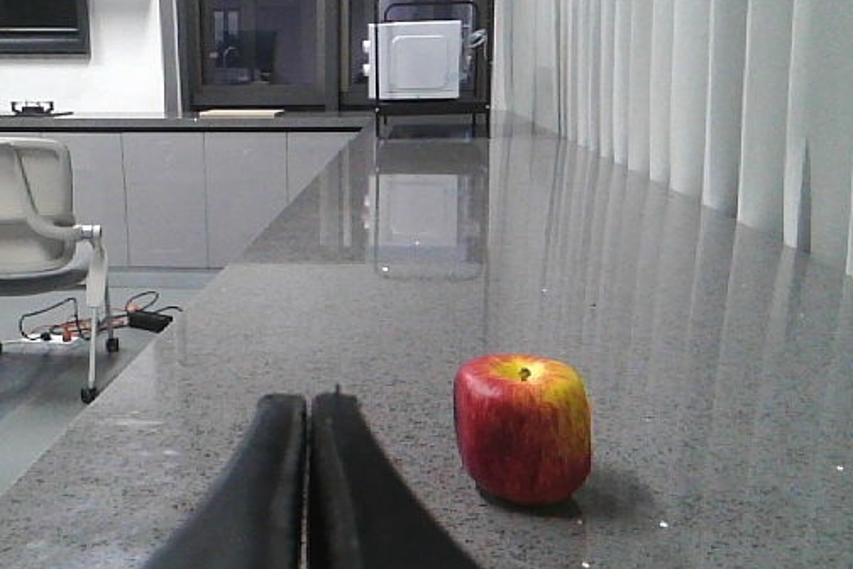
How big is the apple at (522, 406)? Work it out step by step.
Physical size ≈ 7.5 cm
Endpoints: (522, 354), (522, 503)
Size in pixels = 503 − 354 = 149 px
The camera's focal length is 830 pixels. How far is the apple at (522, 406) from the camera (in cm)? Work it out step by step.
Depth = focal length × physical size / size in pixels = 830 × 7.5 / 149 = 41.8 cm
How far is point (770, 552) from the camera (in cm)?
36.9
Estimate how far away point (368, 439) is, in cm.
10.9
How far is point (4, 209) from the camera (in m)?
2.660
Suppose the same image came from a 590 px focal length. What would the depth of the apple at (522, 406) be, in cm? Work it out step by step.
Depth = focal length × physical size / size in pixels = 590 × 7.5 / 149 = 29.7 cm
